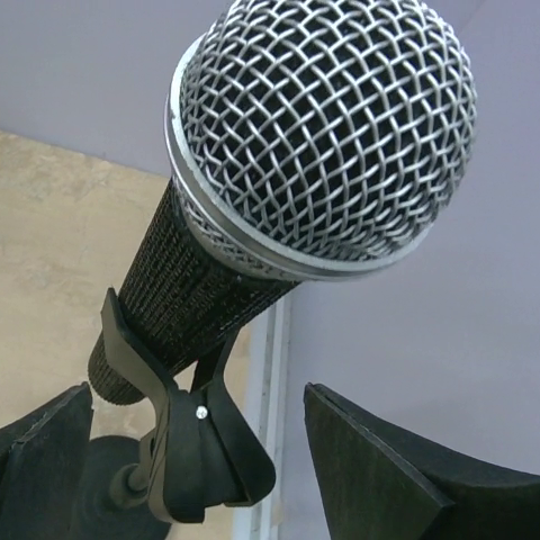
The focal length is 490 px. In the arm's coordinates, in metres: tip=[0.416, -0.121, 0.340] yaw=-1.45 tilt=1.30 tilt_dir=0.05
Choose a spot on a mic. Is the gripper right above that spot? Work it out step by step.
Mic: pixel (321, 113)
Going straight down, the gripper lands at: (197, 396)
Error right in the picture ≈ -0.007 m, ignoring height (the point only appears right of the landing spot because of the viewpoint)
Error up in the picture ≈ 0.009 m
Picture right, in the arm's axes = (cos(yaw), sin(yaw)) = (cos(-1.45), sin(-1.45)) = (0.121, -0.993)
Picture up, in the arm's axes = (-sin(yaw), cos(yaw)) = (0.993, 0.121)
Move = error right × picture right + error up × picture up = -0.007 × (0.121, -0.993) + 0.009 × (0.993, 0.121) = (0.008, 0.008) m
Target = tip + move = (0.416, -0.121) + (0.008, 0.008) = (0.424, -0.113) m
Length of the move = √(0.008² + 0.008²) = 0.011 m
Lined up (within 0.02 m)? 0.011 < 0.02, so yes
